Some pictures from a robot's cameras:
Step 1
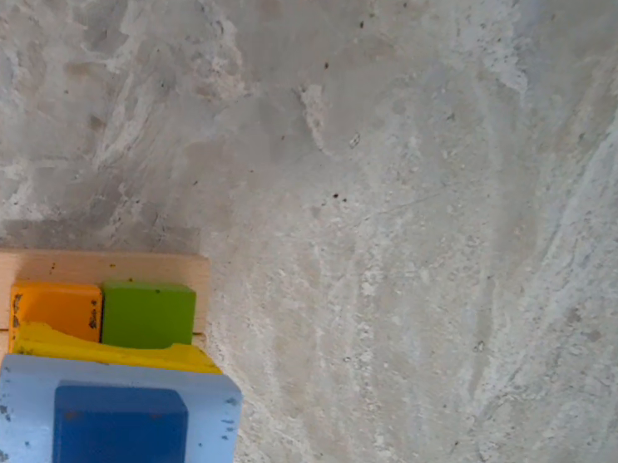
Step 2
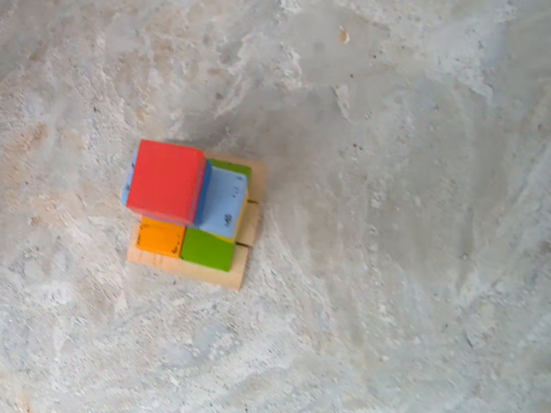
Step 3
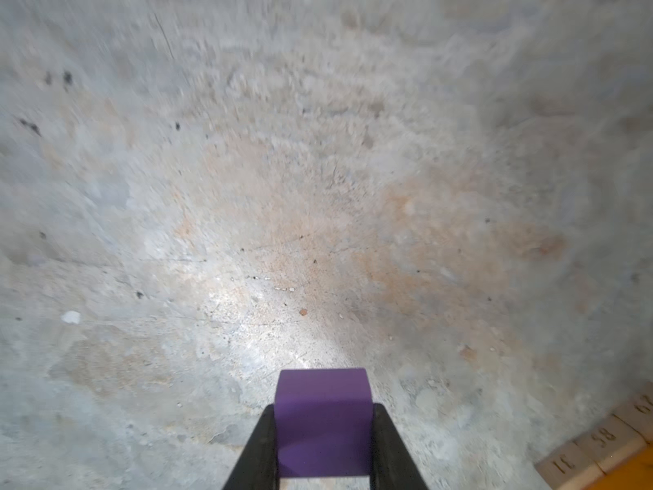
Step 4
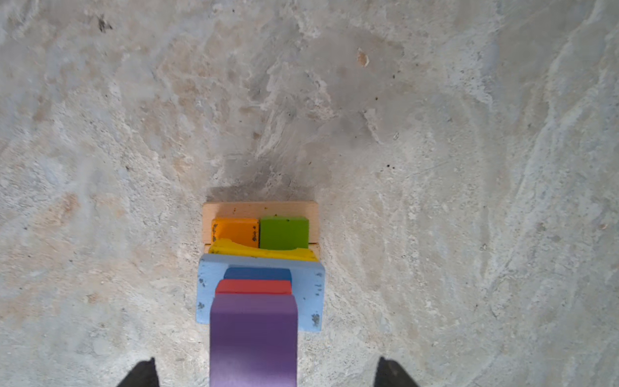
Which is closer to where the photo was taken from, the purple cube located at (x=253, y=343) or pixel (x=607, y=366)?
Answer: the purple cube located at (x=253, y=343)
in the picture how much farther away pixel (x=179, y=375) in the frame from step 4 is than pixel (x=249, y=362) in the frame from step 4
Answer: about 0.11 meters
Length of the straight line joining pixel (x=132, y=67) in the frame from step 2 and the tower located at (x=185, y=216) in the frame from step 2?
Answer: about 0.17 meters
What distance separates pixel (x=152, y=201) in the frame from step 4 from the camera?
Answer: about 0.22 meters
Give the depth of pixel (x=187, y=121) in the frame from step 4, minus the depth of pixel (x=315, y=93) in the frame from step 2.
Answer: -0.10 meters
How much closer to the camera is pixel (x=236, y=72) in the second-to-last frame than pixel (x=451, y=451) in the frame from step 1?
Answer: 0.13 meters
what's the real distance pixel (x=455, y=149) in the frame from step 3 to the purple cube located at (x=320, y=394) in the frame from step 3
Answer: about 0.11 meters
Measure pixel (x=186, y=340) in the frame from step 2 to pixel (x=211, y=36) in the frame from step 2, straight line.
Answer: about 0.20 meters
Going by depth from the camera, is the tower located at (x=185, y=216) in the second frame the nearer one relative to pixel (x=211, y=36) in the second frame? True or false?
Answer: true
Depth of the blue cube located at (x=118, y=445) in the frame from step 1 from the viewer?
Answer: about 0.11 meters
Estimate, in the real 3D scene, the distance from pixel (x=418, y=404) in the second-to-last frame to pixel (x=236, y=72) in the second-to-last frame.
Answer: about 0.18 meters
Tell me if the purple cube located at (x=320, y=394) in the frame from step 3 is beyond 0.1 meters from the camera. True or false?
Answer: false
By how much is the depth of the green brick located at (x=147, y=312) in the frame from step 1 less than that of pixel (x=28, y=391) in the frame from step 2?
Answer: 0.10 meters
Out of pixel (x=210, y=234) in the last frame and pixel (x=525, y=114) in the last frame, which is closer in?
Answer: pixel (x=210, y=234) in the last frame
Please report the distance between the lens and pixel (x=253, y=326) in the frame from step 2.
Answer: about 0.29 meters
